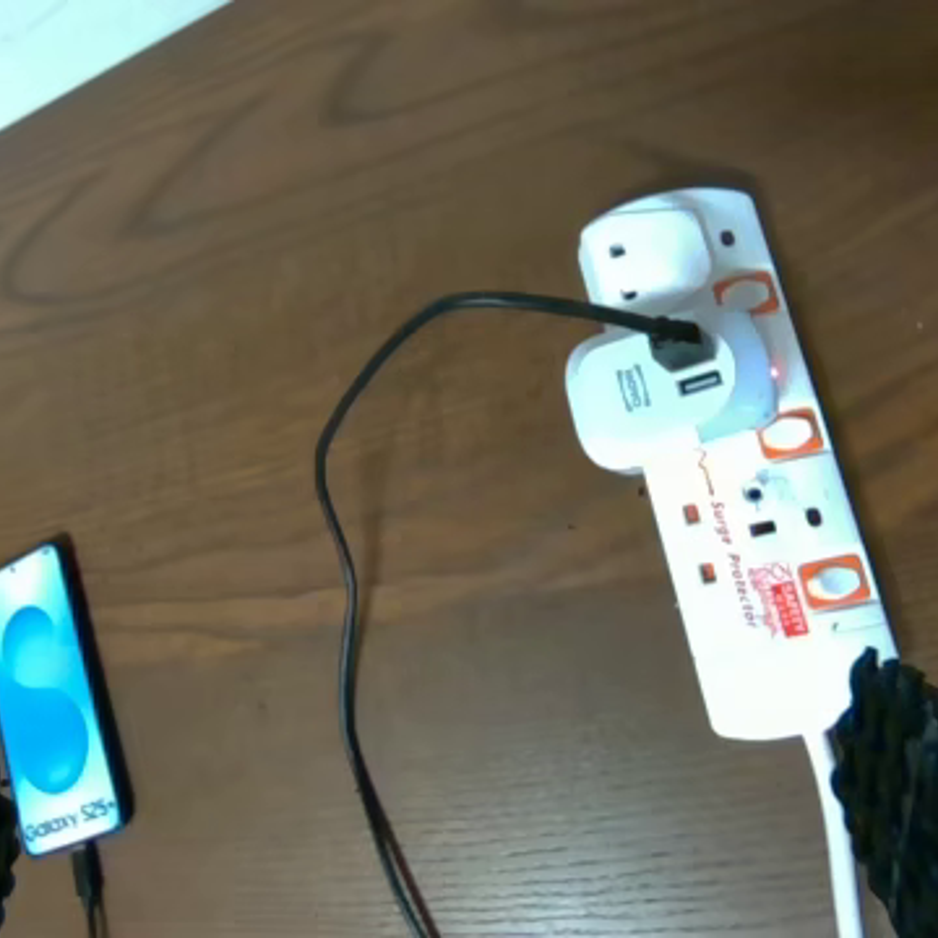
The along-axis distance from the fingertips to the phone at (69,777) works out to 26.3cm.
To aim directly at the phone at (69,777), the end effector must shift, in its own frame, down.
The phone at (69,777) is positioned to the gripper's left.
